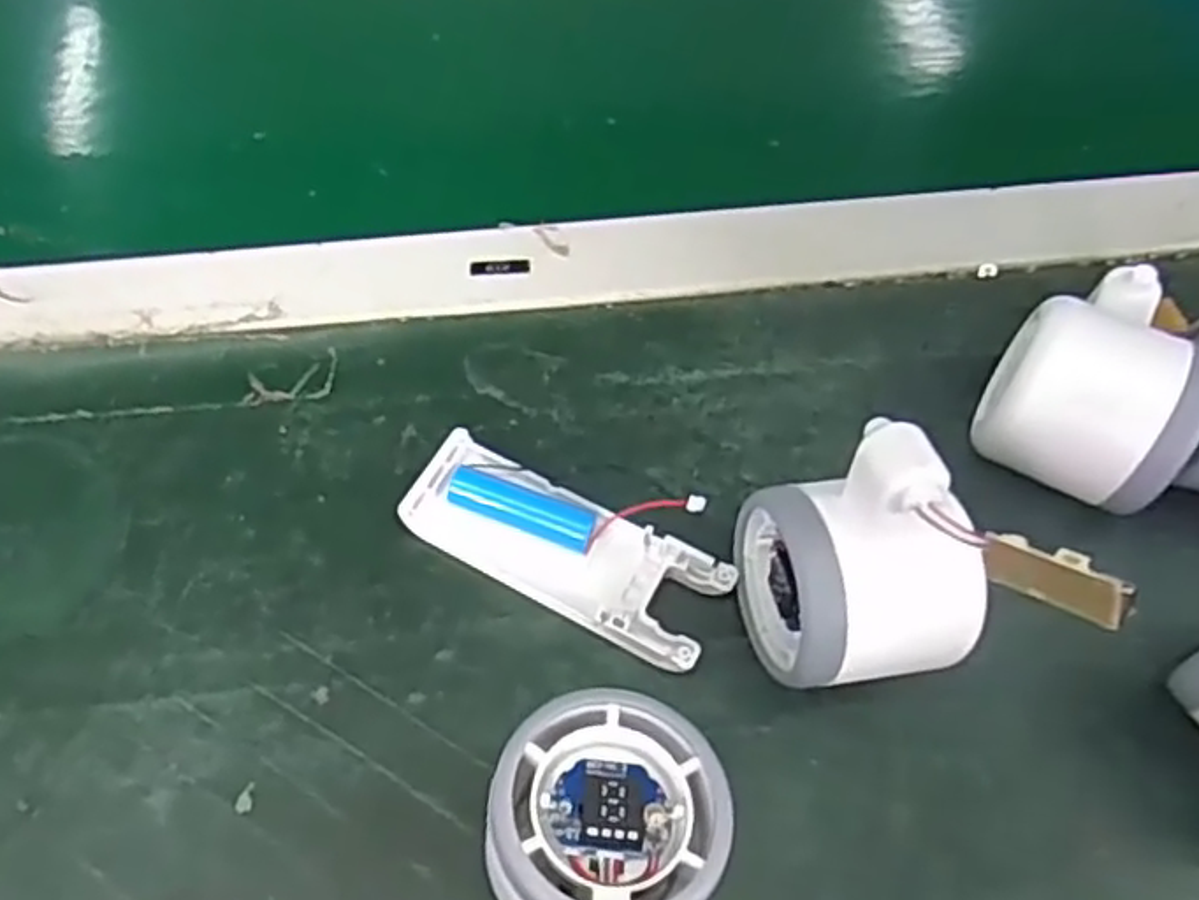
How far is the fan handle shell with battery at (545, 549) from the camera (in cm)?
33.7
